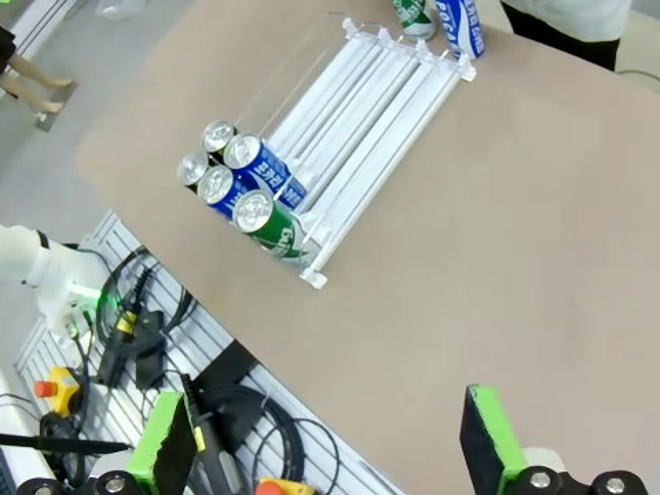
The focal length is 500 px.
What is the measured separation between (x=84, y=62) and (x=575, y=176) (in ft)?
11.42

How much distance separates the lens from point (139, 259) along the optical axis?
1007 millimetres

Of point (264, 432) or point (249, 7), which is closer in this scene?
point (264, 432)

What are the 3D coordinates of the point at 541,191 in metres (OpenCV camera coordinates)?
(0.259, -0.068, 0.575)

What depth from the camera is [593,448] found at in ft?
1.48

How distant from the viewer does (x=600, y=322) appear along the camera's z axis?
495 millimetres

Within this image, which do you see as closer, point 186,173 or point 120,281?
point 186,173

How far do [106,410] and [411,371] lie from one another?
681mm

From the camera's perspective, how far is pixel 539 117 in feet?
1.99

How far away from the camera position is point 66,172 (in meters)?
2.69

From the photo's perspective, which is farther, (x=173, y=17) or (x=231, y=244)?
(x=173, y=17)

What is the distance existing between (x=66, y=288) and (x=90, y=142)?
0.33 m

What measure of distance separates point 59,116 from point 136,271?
8.590 feet

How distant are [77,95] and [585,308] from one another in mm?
3334

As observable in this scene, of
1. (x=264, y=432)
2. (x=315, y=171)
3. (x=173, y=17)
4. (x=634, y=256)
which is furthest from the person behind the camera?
(x=173, y=17)

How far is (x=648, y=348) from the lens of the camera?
462 mm

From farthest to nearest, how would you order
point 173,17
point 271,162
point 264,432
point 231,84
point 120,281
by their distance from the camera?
point 173,17 > point 120,281 > point 231,84 > point 264,432 > point 271,162

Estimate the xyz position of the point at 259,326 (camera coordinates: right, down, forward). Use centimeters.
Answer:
(-9.6, 10.7, 66.9)

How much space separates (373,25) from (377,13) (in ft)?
0.13

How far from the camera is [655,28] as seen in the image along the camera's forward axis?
4.908 feet

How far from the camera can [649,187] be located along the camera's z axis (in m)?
0.52

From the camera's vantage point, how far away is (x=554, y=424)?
47.8cm

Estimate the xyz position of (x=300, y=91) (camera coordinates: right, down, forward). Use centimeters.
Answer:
(-4.9, -25.5, 79.1)
